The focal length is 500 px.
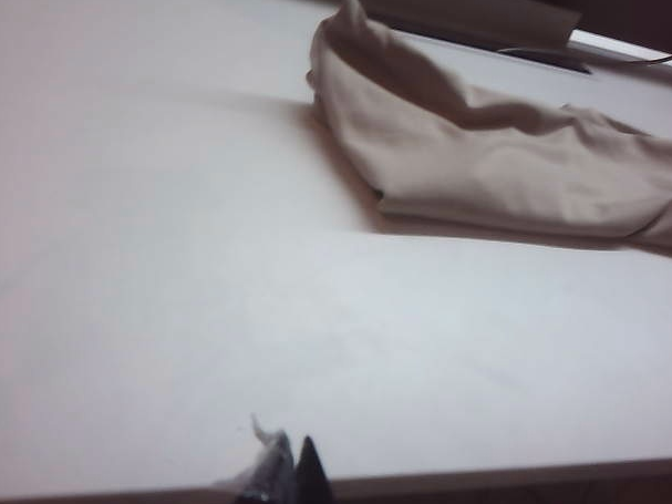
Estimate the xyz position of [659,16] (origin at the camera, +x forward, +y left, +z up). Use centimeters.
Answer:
(81.9, -53.0, 38.7)

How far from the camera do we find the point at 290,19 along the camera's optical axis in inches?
22.79

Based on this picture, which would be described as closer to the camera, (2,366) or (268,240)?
(2,366)

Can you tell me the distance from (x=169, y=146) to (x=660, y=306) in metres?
0.380

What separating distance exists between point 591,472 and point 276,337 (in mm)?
182

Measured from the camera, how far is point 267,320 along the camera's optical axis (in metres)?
0.275

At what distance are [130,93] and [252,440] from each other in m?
0.291

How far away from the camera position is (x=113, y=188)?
1.035 ft

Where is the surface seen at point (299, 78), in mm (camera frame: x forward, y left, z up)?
(484, 35, 167)

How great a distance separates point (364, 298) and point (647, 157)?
0.422 meters

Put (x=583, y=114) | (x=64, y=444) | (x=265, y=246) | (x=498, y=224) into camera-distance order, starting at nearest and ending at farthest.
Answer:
1. (x=64, y=444)
2. (x=265, y=246)
3. (x=498, y=224)
4. (x=583, y=114)

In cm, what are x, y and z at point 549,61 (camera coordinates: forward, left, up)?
(72.5, -30.8, 27.4)

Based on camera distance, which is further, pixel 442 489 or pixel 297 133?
pixel 297 133

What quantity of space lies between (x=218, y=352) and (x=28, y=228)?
128 mm

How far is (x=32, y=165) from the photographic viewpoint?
0.311 metres

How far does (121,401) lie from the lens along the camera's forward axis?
0.224 meters

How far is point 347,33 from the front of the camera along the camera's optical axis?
0.419m

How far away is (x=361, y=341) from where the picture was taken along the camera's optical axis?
0.921 feet

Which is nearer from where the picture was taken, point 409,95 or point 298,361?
point 298,361

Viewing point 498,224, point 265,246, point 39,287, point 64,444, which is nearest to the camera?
point 64,444

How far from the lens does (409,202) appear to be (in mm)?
353

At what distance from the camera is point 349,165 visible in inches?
15.83

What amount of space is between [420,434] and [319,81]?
290 mm
